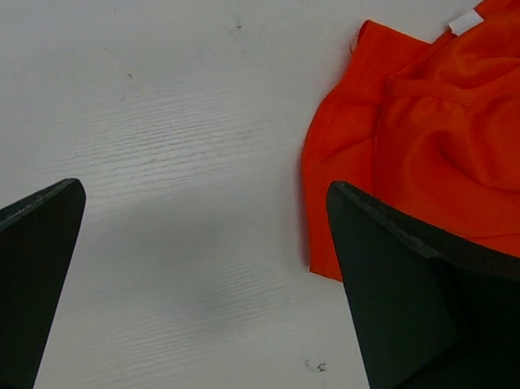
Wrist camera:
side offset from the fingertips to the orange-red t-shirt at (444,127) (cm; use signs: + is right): 16
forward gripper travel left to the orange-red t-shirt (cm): 11
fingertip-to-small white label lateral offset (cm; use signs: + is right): 22
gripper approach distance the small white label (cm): 22
